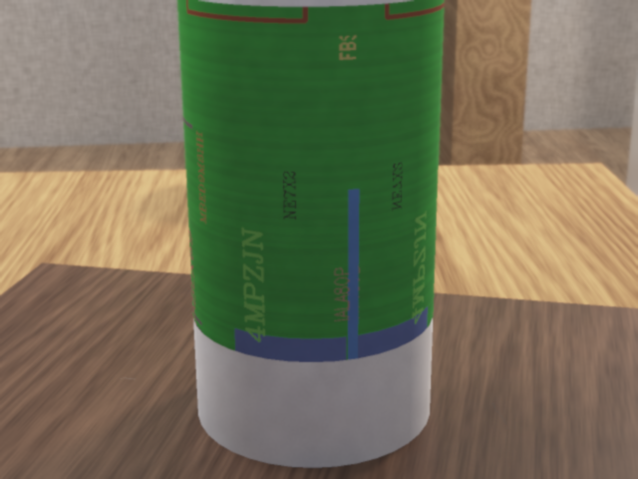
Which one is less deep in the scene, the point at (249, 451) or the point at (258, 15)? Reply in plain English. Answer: Between the point at (258, 15) and the point at (249, 451), the nearer to the camera turns out to be the point at (258, 15).
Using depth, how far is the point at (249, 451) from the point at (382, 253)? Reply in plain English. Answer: The Euclidean distance from the point at (249, 451) to the point at (382, 253) measures 8.5 cm.
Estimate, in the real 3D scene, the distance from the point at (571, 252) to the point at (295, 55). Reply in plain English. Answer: A straight line from the point at (571, 252) to the point at (295, 55) would be 28.7 cm long.
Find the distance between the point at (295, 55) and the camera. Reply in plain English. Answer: Relative to the camera, the point at (295, 55) sits at a depth of 30.7 cm.
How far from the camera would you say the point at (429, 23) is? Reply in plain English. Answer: In this image, the depth of the point at (429, 23) is roughly 32.4 cm.
